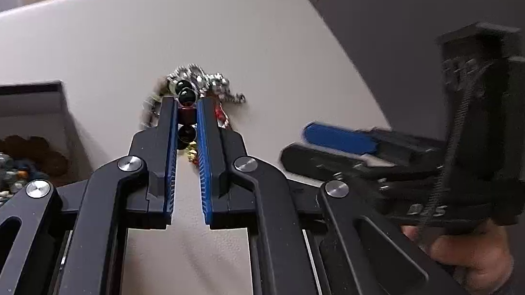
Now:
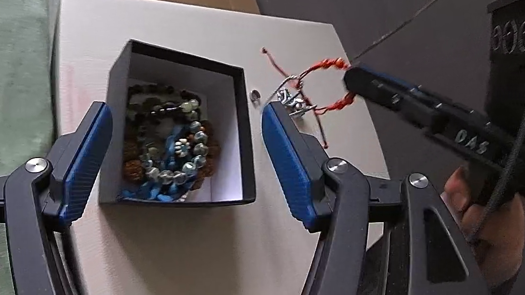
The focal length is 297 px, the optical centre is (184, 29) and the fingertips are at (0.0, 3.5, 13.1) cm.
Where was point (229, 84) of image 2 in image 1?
[58, 100]
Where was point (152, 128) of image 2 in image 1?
out of view
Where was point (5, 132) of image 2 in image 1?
out of view
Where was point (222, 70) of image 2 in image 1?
[37, 85]
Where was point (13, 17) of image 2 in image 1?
out of view
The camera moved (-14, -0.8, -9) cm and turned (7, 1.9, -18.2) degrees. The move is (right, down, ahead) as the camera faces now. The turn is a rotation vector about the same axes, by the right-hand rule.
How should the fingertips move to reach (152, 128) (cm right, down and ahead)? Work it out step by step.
In image 1: out of view, so can't triangulate
Depth ≈ 22.1 cm
Right of the camera ≈ -2.5 cm
Down from the camera ≈ 7.8 cm
Offset = (right, down, depth) − fingertips = (-2.5, 7.8, 22.1) − (0.0, 3.5, 13.1) = (-2.5, 4.3, 9.0) cm
Between the fingers? no
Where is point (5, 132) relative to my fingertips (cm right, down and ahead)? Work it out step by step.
In image 1: out of view, so can't triangulate
Depth ≈ 18.6 cm
Right of the camera ≈ -13.6 cm
Down from the camera ≈ 7.9 cm
Offset = (right, down, depth) − fingertips = (-13.6, 7.9, 18.6) − (0.0, 3.5, 13.1) = (-13.6, 4.4, 5.5) cm
Between the fingers? no
